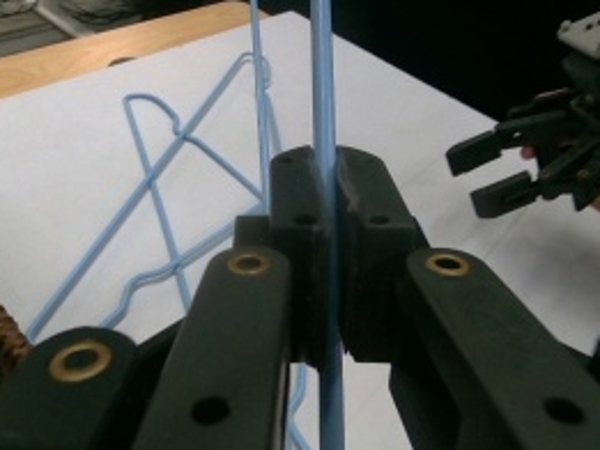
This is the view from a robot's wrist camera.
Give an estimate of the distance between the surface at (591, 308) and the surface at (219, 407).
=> 41.2 centimeters.
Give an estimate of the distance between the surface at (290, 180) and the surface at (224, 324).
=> 4.1 centimeters.
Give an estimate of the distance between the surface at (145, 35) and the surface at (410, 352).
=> 61.5 centimeters.
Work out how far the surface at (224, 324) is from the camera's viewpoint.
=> 6.3 centimeters.
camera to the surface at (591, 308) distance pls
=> 38.9 centimeters.
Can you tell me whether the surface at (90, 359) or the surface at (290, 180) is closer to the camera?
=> The surface at (90, 359).
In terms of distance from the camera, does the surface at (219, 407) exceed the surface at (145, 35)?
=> No.
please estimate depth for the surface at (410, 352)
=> 7.8 centimeters.
